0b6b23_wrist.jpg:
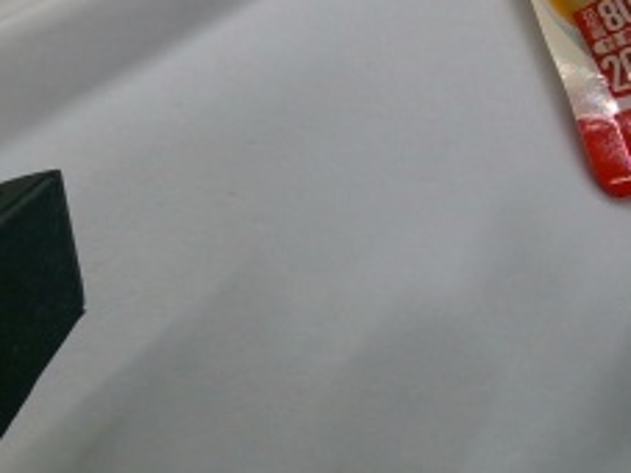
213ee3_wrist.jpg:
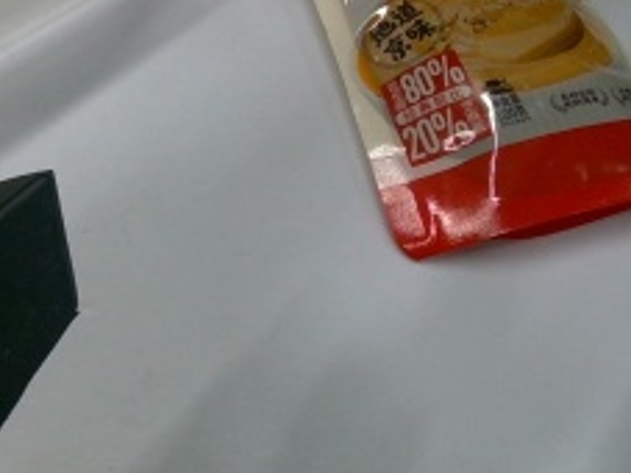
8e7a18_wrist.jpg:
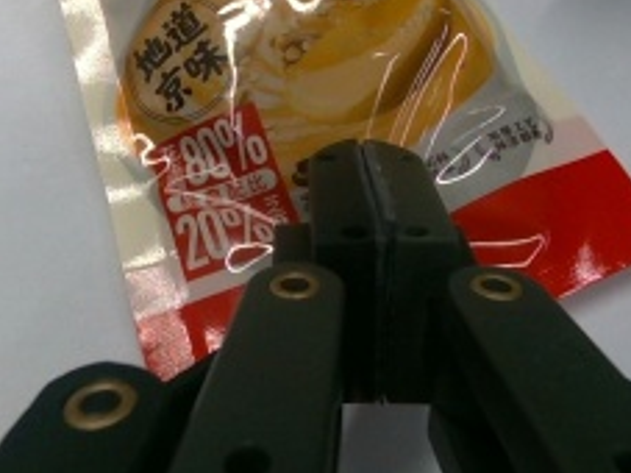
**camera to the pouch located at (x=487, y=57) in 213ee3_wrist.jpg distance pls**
0.159 m

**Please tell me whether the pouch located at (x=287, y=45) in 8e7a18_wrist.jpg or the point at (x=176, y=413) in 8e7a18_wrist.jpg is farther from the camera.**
The pouch located at (x=287, y=45) in 8e7a18_wrist.jpg

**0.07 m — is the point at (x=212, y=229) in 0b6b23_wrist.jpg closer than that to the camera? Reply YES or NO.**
NO

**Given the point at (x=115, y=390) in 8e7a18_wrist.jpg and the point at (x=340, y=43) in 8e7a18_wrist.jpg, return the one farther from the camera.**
The point at (x=340, y=43) in 8e7a18_wrist.jpg

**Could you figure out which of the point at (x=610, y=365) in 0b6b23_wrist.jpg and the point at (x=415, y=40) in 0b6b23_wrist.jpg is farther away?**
The point at (x=415, y=40) in 0b6b23_wrist.jpg

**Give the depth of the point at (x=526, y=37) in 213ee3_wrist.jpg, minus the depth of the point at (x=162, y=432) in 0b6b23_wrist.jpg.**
0.050 m

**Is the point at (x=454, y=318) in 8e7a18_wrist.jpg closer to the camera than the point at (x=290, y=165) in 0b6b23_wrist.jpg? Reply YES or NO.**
YES

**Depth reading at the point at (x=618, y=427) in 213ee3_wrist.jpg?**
0.131 m

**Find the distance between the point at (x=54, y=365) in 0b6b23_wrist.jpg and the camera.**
0.118 m

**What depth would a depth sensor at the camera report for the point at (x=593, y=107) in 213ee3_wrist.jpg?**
0.151 m

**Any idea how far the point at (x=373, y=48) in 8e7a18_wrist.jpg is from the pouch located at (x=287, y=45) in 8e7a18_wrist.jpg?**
0.016 m

